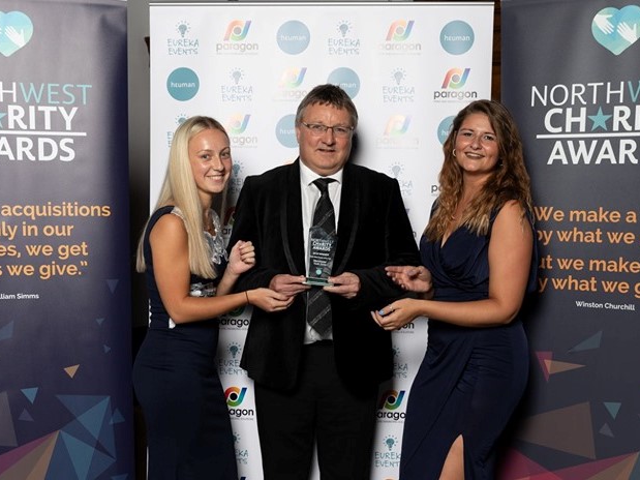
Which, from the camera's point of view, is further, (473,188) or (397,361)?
(397,361)

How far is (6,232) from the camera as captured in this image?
8.76 feet

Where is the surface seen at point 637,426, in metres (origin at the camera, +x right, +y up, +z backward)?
(1.30, -0.77, -2.54)

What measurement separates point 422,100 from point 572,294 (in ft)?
3.50

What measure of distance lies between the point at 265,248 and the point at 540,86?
139 cm

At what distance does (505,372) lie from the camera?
2.23m

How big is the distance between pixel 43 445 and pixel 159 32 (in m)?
1.92

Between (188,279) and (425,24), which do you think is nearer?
(188,279)

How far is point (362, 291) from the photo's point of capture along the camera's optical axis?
7.62 ft

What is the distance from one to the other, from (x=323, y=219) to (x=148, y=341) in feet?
2.77

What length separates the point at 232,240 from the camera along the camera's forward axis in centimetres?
243

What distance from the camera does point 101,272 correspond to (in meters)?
2.80

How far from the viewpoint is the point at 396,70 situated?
2749mm

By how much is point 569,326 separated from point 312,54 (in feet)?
5.39

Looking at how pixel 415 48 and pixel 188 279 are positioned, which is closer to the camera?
pixel 188 279

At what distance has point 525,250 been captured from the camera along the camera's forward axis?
85.4 inches

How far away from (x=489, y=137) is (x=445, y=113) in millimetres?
562

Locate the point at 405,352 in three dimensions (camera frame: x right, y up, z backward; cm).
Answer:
(39, -51, -282)

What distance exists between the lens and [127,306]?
113 inches

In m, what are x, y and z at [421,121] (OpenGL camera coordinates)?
(0.45, 0.53, -2.75)

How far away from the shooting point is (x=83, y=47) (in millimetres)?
2710
